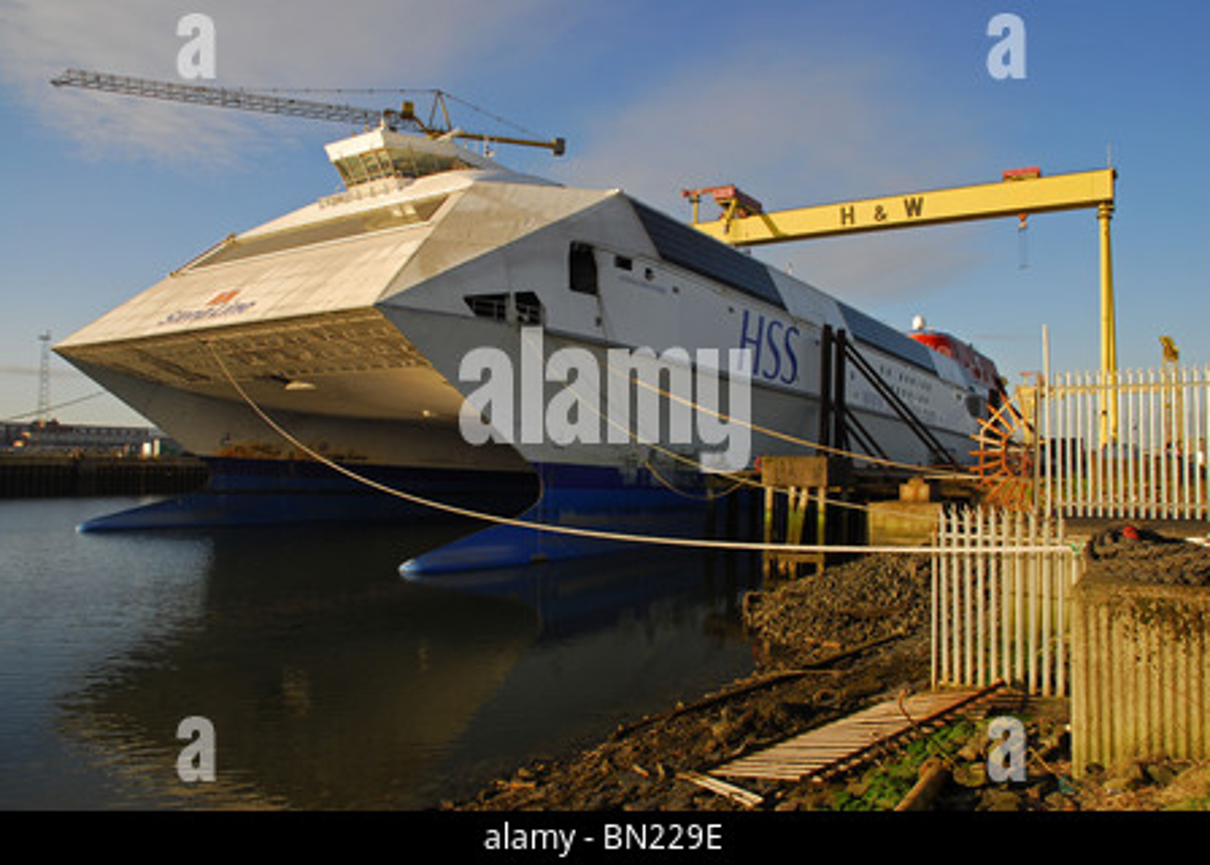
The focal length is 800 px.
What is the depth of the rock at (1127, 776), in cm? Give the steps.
Edge pixels: (1111, 779), (1148, 779)
Physical span ~ 21.5 cm
Span in pixels = 1148 - 1111 = 37 px
Depth = focal length * physical span / span in pixels = 800 * 21.5 / 37 = 464.9 cm
